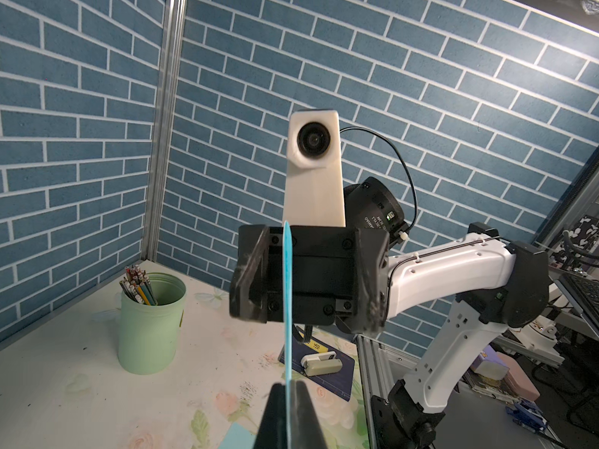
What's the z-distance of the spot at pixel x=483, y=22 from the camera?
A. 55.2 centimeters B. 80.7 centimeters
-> A
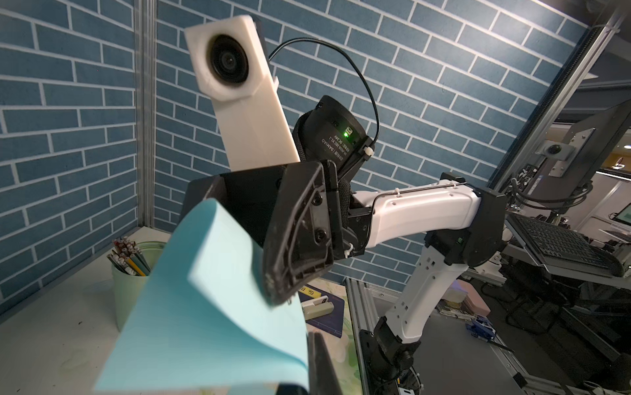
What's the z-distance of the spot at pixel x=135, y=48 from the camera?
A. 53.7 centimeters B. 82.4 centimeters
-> A
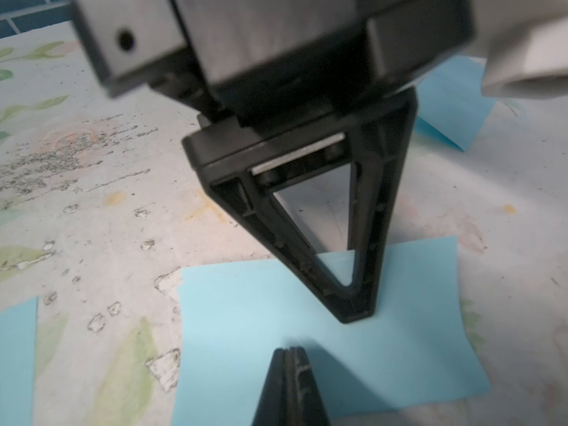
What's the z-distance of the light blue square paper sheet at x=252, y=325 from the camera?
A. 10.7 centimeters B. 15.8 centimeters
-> A
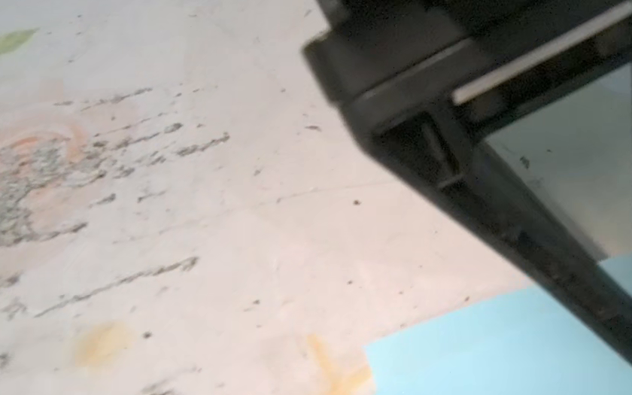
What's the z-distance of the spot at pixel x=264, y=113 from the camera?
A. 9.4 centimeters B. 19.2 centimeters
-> B
